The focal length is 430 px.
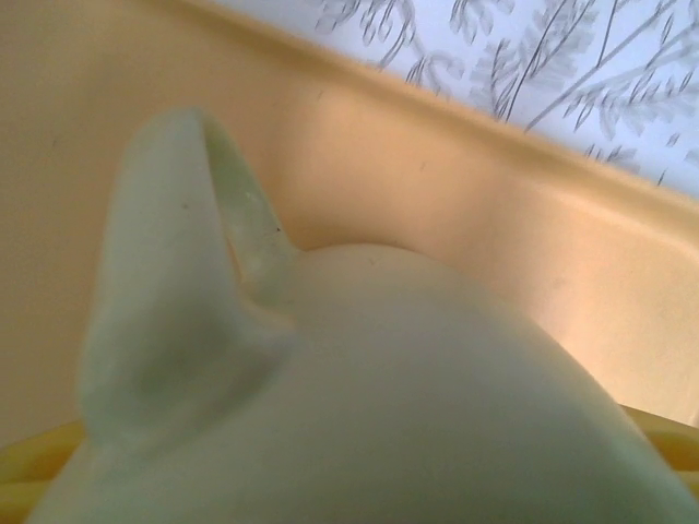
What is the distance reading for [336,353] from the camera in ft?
0.212

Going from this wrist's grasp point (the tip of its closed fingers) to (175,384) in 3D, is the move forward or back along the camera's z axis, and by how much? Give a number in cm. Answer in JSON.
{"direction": "back", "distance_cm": 2.9}

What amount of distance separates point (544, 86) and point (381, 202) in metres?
0.059

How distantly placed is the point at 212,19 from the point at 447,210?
0.085 metres

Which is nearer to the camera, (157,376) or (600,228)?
(157,376)

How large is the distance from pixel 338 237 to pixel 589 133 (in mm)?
79

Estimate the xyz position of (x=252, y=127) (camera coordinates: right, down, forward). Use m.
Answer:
(-0.029, -0.039, 0.123)

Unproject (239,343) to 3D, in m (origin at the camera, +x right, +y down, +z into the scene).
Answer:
(-0.018, 0.013, 0.067)

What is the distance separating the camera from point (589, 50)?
123 millimetres

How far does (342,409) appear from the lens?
2.24 inches

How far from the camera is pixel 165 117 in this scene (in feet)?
0.390

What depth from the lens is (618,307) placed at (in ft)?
0.395

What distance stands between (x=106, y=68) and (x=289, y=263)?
0.272 feet

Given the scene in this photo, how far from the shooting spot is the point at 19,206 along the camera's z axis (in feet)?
0.411

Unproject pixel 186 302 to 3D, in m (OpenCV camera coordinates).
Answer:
(-0.028, 0.007, 0.070)

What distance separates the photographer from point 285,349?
0.216 ft

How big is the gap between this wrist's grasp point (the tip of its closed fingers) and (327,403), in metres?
0.039

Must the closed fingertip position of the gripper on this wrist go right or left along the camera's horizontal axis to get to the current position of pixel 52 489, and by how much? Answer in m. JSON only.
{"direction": "left", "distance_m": 0.043}

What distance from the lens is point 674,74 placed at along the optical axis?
0.122 meters

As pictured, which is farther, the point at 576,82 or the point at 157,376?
the point at 576,82

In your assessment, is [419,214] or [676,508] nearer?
[676,508]

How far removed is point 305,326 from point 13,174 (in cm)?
11.4

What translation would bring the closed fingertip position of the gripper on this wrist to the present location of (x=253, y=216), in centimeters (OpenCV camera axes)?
(-2.8, -4.6, 1.7)

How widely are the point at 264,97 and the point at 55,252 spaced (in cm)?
7.8

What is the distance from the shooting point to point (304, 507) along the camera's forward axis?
1.92 inches
